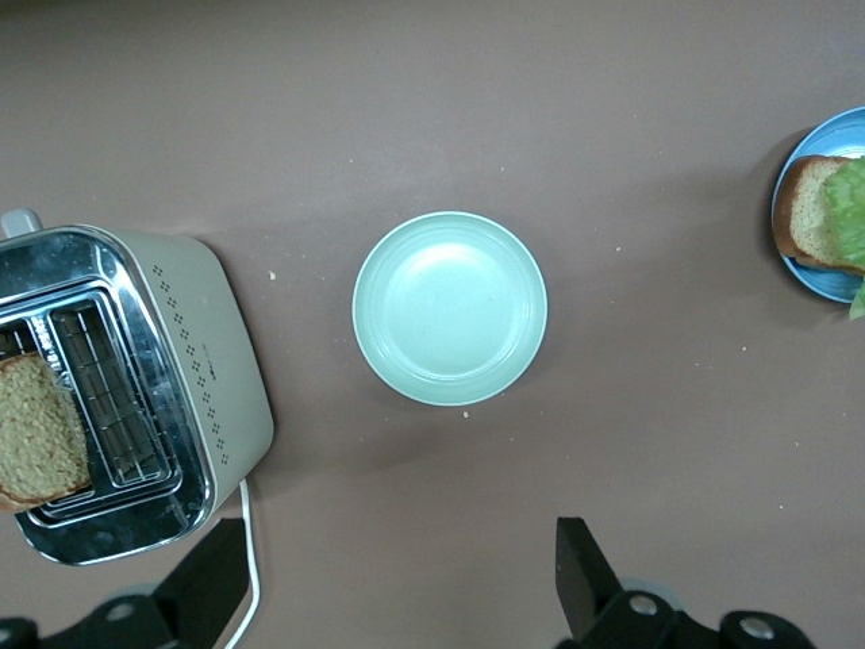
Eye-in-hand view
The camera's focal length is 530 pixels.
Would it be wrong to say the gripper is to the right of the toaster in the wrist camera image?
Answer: no
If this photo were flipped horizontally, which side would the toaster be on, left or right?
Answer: right
